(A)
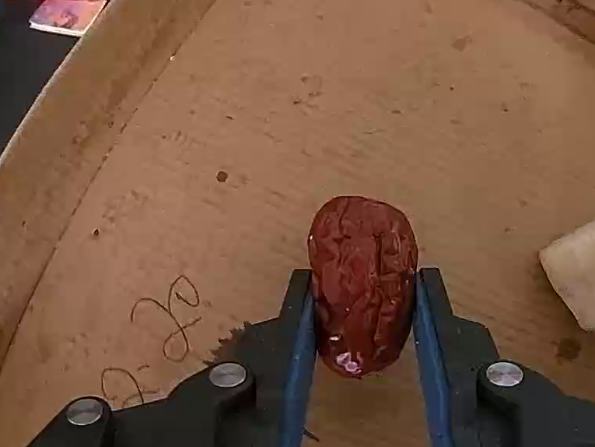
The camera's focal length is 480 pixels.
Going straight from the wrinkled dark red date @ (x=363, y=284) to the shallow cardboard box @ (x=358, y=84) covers 8.0cm.
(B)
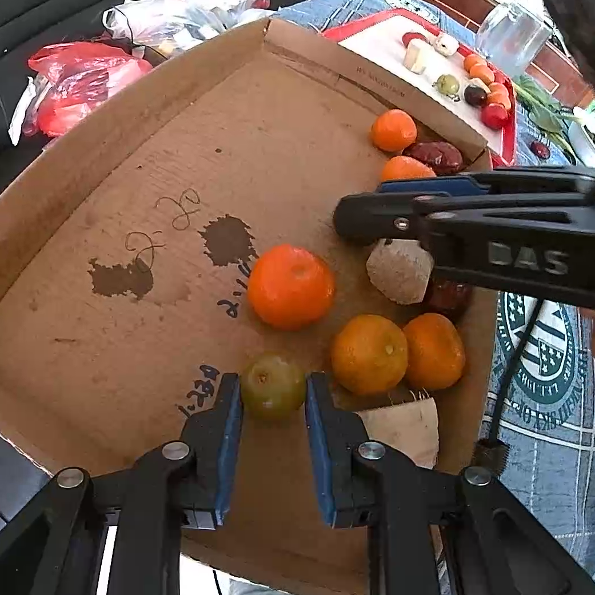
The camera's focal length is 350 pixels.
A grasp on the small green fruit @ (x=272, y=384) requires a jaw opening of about 2.1cm.
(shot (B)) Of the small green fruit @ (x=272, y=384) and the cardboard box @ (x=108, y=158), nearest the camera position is the small green fruit.
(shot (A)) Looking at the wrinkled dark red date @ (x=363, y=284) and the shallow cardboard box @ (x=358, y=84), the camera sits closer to the wrinkled dark red date.
